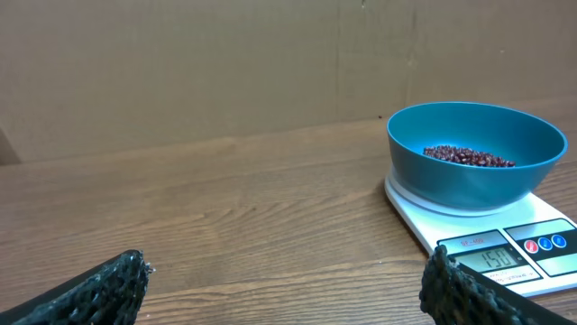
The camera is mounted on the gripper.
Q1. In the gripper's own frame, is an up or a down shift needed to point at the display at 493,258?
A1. Down

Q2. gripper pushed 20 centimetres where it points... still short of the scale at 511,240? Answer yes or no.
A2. No

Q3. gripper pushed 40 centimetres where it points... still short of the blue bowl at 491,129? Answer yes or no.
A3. No

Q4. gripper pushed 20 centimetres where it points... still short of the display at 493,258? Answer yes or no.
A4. No

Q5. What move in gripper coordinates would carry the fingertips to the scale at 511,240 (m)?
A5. Right: 0.218 metres, down: 0.121 metres, forward: 0.152 metres

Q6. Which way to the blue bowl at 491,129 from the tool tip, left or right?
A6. Right

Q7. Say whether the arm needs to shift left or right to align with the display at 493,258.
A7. Right

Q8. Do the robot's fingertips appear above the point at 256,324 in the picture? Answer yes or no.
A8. Yes

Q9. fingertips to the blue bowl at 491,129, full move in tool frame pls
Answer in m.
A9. Right: 0.256 metres, down: 0.052 metres, forward: 0.280 metres

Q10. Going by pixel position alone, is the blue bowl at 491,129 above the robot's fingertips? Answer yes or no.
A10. Yes

